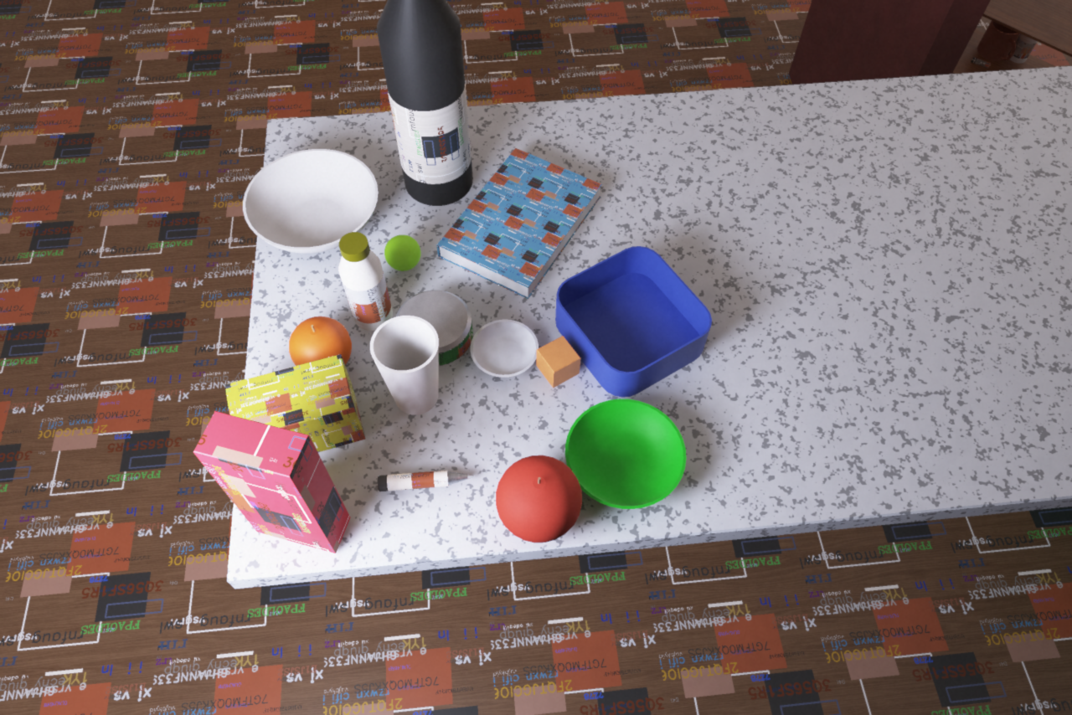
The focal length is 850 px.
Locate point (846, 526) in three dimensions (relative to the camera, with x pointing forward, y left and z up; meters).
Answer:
(0.874, -0.319, -0.174)

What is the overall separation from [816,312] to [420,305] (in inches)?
17.98

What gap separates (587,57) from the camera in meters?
2.40

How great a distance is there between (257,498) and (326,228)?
0.41 m

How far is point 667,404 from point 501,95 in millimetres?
1601

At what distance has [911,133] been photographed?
1143 mm

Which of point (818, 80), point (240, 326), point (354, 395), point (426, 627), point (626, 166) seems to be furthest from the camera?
point (818, 80)

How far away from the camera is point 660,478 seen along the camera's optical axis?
0.87m

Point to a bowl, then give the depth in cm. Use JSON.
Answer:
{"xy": [310, 200], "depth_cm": 107.0}

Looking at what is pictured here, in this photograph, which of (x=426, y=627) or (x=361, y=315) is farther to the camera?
(x=426, y=627)

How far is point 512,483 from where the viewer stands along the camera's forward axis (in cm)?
79.9

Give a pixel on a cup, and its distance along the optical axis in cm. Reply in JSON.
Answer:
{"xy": [408, 352], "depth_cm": 89.9}

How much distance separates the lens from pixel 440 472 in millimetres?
864

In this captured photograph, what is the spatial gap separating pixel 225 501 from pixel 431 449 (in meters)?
0.97

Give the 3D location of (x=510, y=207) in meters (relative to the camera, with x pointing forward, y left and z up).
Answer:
(1.041, 0.031, 0.184)

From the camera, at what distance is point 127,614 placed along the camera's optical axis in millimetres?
1578

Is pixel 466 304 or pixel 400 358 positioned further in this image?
pixel 466 304

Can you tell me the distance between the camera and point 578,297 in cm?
99.2

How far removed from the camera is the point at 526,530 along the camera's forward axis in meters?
0.79
